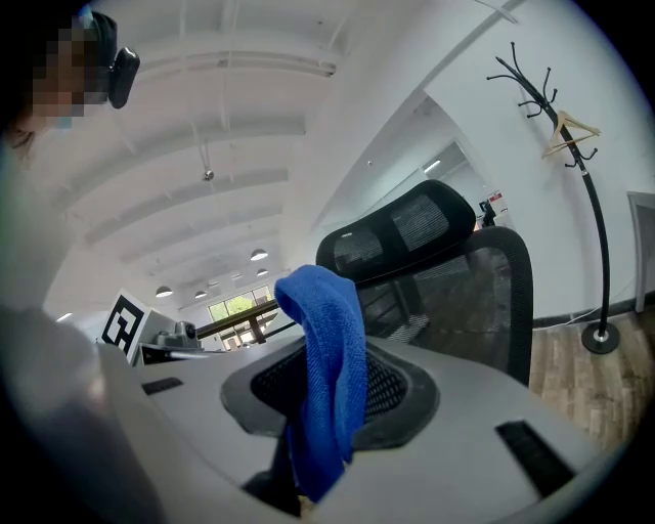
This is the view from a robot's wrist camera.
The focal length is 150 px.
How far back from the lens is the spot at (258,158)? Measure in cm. 261.4
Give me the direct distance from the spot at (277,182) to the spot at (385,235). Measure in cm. 394.1
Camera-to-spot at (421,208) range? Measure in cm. 28.2
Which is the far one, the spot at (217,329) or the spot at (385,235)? spot at (217,329)
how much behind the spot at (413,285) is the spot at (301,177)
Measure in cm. 275.6
